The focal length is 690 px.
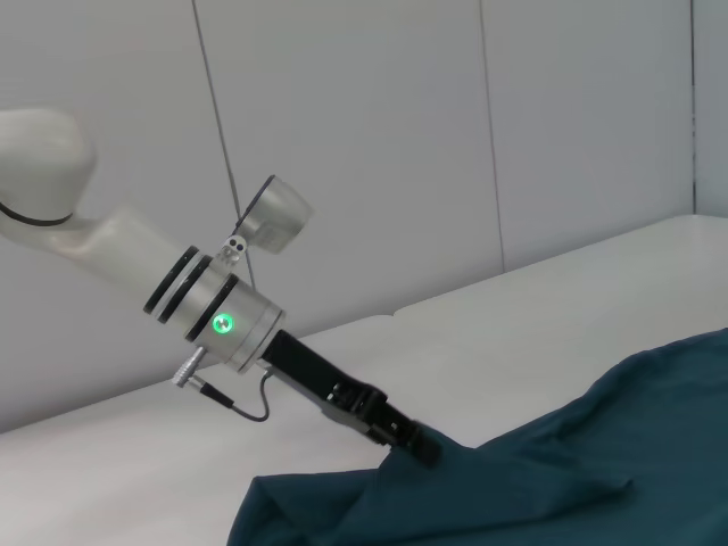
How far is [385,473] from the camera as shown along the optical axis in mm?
525

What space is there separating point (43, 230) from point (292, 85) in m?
0.433

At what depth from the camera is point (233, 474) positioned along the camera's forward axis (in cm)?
60.1

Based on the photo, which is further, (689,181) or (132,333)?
(689,181)

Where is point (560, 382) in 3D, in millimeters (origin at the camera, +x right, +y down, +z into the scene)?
(186, 106, 679)

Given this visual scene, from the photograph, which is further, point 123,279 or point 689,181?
point 689,181

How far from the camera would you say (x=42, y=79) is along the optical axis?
0.697 m

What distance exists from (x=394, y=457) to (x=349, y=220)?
0.426 metres

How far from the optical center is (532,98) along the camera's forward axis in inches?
39.42

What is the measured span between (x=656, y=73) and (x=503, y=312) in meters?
0.518

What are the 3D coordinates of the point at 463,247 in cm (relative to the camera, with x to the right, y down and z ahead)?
(13.6, -4.1, 100.8)

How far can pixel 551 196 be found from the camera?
1067mm

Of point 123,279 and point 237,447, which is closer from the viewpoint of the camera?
point 123,279

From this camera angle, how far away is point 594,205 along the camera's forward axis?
3.676ft

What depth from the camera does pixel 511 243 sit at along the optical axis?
1.052 m

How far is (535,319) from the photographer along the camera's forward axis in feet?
2.799

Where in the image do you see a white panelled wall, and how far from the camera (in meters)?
(456, 138), 0.953 meters

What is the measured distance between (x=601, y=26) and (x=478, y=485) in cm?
78.6
